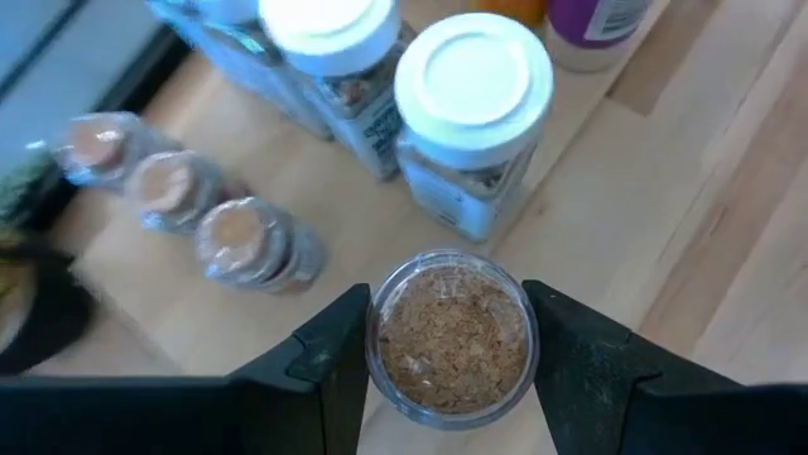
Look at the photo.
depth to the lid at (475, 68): 117 mm
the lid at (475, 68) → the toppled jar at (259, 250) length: 112 mm
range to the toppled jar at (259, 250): 171 mm
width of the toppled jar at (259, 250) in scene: 37 mm
